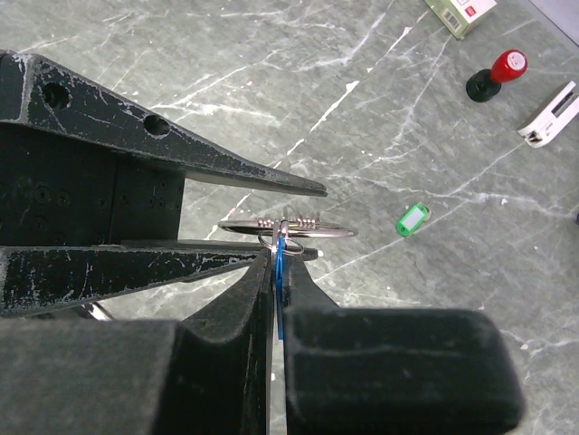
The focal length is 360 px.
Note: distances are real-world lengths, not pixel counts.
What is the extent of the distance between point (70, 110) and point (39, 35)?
1.498 ft

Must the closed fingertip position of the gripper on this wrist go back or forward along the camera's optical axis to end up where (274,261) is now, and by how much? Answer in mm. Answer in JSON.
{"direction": "back", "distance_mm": 18}

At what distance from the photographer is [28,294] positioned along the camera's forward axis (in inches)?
4.17

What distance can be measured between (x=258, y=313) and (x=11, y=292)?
76 mm

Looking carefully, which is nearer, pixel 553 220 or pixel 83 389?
pixel 83 389

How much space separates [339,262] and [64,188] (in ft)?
1.179

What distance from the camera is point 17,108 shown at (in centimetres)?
10.3

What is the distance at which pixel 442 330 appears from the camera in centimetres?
3.4

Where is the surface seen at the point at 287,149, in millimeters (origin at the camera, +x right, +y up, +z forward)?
(-12, 85, 460)

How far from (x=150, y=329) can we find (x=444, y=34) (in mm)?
587

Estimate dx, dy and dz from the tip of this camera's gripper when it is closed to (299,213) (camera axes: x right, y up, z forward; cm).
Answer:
(0.8, 1.9, 30.3)

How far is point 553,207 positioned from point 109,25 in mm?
645

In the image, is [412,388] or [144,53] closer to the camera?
[412,388]

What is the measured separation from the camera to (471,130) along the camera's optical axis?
19.39 inches

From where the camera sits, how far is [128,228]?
158mm

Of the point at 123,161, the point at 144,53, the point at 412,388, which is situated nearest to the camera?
the point at 412,388

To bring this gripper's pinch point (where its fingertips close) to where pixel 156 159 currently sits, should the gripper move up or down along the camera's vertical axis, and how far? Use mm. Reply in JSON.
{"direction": "up", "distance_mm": 38}

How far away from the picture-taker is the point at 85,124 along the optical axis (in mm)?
116

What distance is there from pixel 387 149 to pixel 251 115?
0.607 ft

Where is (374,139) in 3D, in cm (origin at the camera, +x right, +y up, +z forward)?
(10.4, 10.1, 47.5)

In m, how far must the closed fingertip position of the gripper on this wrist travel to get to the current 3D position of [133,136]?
0.075

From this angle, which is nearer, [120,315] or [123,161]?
[123,161]

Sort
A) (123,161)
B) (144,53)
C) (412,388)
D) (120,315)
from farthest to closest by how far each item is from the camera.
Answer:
(144,53), (120,315), (123,161), (412,388)

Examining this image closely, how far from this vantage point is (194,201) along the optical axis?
44.0cm

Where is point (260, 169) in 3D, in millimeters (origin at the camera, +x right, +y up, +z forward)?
(-16, 20, 154)

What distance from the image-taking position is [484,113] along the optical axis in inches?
19.60

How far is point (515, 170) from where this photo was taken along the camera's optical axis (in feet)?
1.617
